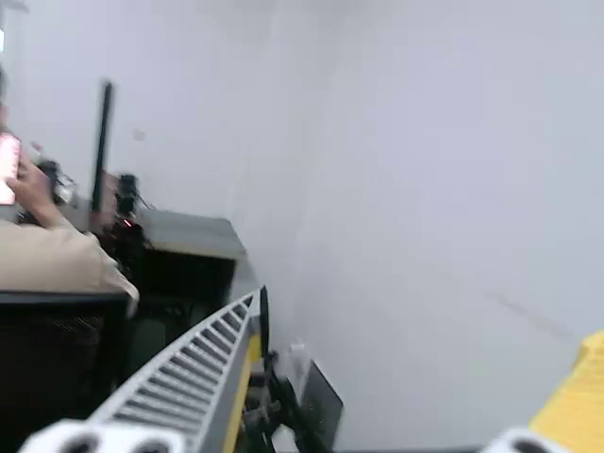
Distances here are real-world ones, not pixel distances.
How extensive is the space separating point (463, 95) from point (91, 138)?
5.356 ft

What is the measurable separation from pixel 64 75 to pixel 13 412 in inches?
65.08

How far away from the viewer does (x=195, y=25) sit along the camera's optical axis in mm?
1994

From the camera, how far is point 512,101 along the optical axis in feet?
3.219

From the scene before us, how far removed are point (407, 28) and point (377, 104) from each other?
24.3cm

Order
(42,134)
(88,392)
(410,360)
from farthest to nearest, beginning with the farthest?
(42,134) > (410,360) > (88,392)

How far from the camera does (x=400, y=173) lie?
4.206 feet

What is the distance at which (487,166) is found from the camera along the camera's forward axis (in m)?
1.013

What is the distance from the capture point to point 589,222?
79.4 cm

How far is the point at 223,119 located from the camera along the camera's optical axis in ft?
6.978

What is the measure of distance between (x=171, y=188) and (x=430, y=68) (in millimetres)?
1371

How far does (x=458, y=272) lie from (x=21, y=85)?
1939 mm

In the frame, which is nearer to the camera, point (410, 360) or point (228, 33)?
point (410, 360)

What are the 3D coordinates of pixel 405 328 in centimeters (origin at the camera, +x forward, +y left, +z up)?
(116.9, -30.9, -29.3)

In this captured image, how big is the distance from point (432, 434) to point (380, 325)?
314mm

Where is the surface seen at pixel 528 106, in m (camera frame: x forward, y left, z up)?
(0.943, -0.519, 0.251)

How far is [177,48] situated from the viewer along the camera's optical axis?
1.995 m

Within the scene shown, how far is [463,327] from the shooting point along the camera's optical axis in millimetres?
1003

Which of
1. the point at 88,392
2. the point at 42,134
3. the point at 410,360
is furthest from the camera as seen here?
the point at 42,134

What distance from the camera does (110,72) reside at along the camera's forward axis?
76.76 inches

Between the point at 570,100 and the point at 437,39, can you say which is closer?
the point at 570,100

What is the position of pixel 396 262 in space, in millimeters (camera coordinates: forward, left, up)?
(1238, -304, -120)

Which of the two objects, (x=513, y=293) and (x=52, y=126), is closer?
(x=513, y=293)
